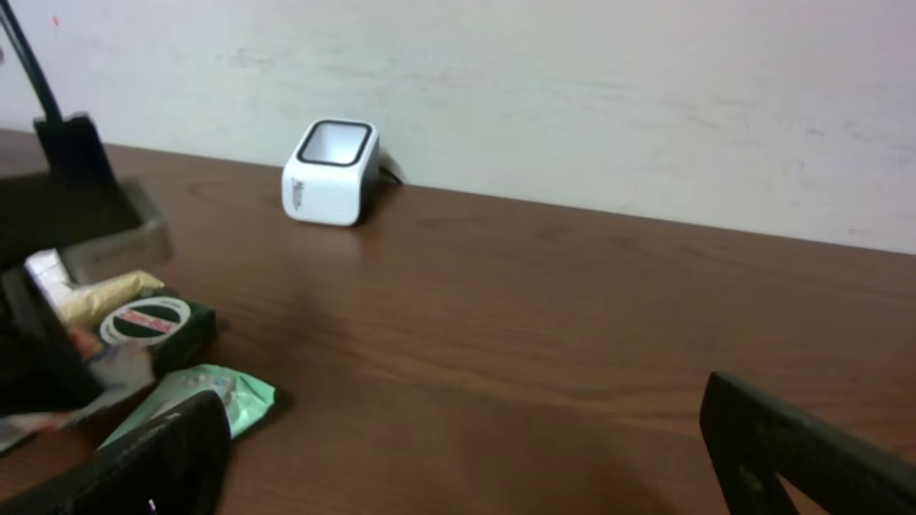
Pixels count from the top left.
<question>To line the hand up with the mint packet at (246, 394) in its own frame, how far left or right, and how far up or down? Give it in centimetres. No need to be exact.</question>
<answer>13 cm left and 12 cm down</answer>
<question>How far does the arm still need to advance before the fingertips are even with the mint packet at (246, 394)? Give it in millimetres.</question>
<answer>About 146 mm</answer>
